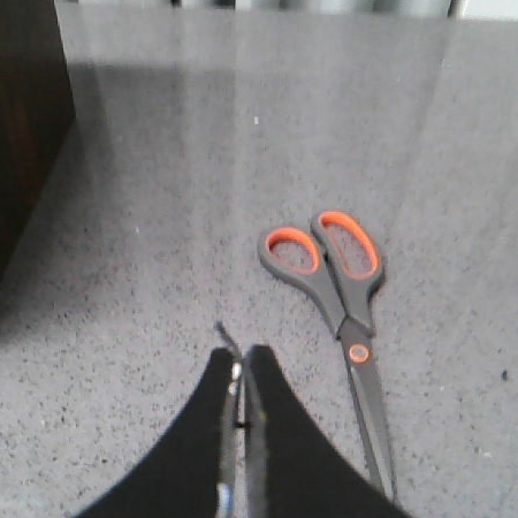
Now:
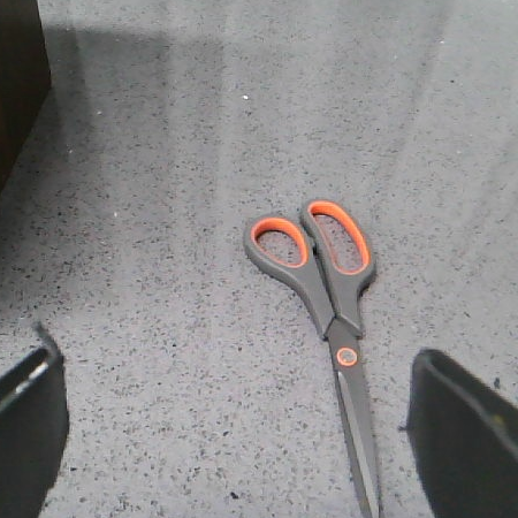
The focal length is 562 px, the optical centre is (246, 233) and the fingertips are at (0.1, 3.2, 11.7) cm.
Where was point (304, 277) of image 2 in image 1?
[316, 282]
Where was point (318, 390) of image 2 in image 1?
[332, 385]
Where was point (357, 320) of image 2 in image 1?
[368, 320]
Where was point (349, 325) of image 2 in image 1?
[360, 324]
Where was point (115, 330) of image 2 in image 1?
[140, 335]
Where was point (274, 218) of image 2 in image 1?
[286, 228]
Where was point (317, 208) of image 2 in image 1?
[327, 219]
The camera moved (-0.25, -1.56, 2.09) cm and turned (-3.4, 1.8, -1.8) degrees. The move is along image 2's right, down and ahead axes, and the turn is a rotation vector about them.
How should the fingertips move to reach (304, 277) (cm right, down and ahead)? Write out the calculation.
Match in image 1: (316, 282)
Lens distortion: small
Corrected for the turn = (316, 282) rotated by (3.4, -1.8, 1.8) degrees = (297, 250)
Shift in y = 250 - 277 = -27 px
Pixels from centre = 250 - 233 = 17 px
Depth = (focal length * move down - pixels from centre * move ahead) / shift = (562 * (-1.56) - 17 * 2.09) / (-27) = (-876.72 - 35.53) / (-27) = -912.25 / (-27) = 33.8 cm
Right of the camera = (x - centre x) * depth / focal length = (304 - 246) * 33.8 / 562 = 3.5 cm
Down from the camera = (y - centre y) * depth / focal length = (277 - 233) * 33.8 / 562 = 2.6 cm
From the fingertips = (right, down, depth) - fingertips = (3.5, 2.6, 33.8) - (0.1, 3.2, 11.7) = (3.4, -0.6, 22.1) cm
Between the fingers? no
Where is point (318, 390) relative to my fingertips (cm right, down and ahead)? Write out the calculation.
Match in image 1: (332, 385)
Lens distortion: small
Corrected for the turn = (332, 385) rotated by (3.4, -1.8, 1.8) degrees = (309, 351)
Shift in y = 351 - 390 = -39 px
Pixels from centre = 351 - 233 = 118 px
Depth = (focal length * move down - pixels from centre * move ahead) / shift = (562 * (-1.56) - 118 * 2.09) / (-39) = (-876.72 - 246.62) / (-39) = -1123.34 / (-39) = 28.8 cm
Right of the camera = (x - centre x) * depth / focal length = (318 - 246) * 28.8 / 562 = 3.7 cm
Down from the camera = (y - centre y) * depth / focal length = (390 - 233) * 28.8 / 562 = 8.0 cm
From the fingertips = (right, down, depth) - fingertips = (3.7, 8.0, 28.8) - (0.1, 3.2, 11.7) = (3.6, 4.8, 17.1) cm
Between the fingers? no
